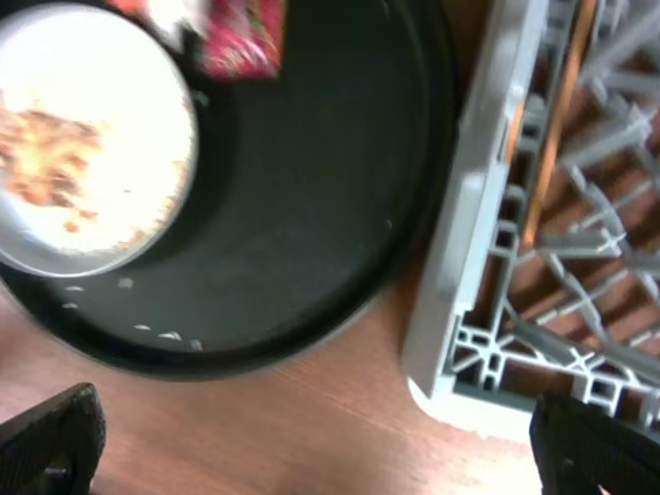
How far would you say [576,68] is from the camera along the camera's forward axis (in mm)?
261

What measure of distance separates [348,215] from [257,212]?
63 mm

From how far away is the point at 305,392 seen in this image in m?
0.31

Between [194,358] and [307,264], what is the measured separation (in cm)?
10.2

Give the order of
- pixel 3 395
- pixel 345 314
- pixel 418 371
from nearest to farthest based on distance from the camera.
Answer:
pixel 418 371, pixel 345 314, pixel 3 395

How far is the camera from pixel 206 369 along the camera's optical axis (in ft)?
0.98

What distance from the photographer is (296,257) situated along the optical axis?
30.6 cm

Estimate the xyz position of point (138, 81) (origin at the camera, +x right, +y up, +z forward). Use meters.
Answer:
(-0.136, 0.117, 0.309)

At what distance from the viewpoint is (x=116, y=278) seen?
1.047 ft

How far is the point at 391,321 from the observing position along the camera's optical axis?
0.991 feet

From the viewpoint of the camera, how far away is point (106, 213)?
1.030ft

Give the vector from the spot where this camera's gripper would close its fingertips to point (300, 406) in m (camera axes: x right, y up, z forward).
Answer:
(-0.016, -0.075, 0.212)

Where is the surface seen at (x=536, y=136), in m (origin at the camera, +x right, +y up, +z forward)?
(0.125, 0.067, 0.273)

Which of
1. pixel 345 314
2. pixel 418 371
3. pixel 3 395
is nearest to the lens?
pixel 418 371

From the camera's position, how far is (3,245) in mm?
310

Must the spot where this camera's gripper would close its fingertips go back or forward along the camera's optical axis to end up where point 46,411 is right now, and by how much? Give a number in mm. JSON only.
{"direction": "back", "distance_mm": 20}

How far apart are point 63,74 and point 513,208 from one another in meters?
0.33

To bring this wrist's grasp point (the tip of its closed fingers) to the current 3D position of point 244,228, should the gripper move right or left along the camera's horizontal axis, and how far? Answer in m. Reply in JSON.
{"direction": "left", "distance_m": 0.056}

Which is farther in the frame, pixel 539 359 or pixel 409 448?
pixel 409 448

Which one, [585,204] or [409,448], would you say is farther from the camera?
[409,448]

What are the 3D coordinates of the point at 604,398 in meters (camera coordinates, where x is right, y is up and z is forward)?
(0.162, -0.089, 0.268)

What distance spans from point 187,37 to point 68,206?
149 millimetres

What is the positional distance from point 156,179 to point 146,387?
0.15 meters

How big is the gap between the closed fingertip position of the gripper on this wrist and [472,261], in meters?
0.12

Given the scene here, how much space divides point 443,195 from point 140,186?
8.19 inches

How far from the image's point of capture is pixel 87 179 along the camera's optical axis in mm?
310

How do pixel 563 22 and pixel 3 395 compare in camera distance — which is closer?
pixel 563 22
